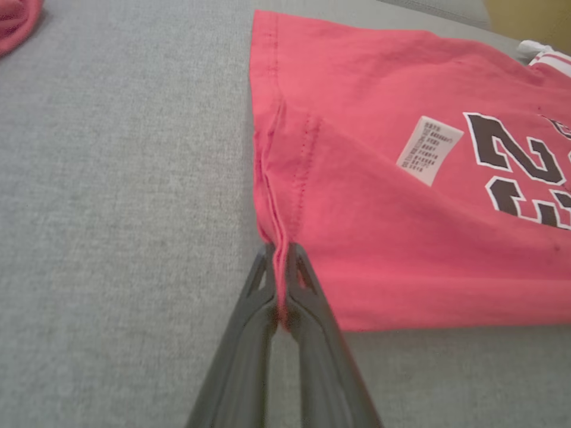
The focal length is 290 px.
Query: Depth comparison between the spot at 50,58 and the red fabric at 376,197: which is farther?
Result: spot at 50,58
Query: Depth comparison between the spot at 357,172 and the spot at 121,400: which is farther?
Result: spot at 357,172
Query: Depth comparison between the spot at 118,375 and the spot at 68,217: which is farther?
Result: spot at 68,217
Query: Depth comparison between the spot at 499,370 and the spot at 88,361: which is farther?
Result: spot at 499,370
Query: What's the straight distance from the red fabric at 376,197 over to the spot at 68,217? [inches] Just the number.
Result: 5.4
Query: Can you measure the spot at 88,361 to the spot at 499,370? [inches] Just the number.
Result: 7.0
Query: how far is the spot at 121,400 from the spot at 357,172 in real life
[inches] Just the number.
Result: 5.2
